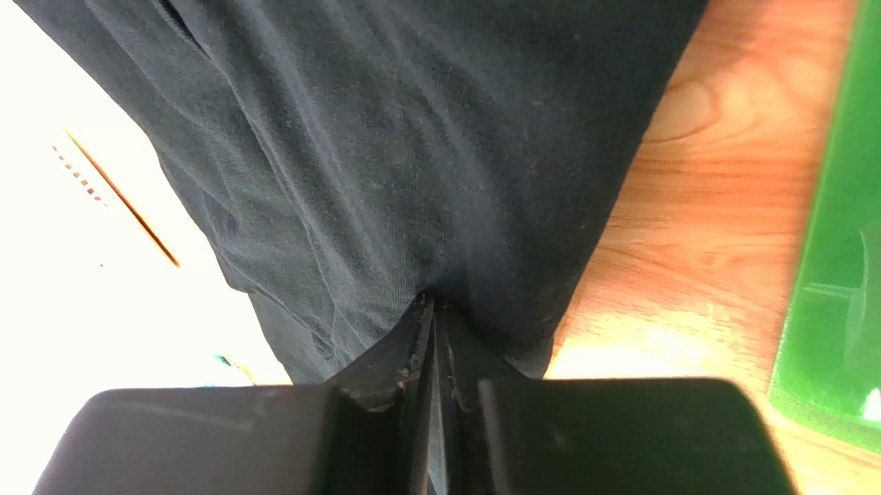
**whats the distance to the black cloth at (396, 138) from the gripper fingers
(a) 0.061 m (b) 0.032 m**
a

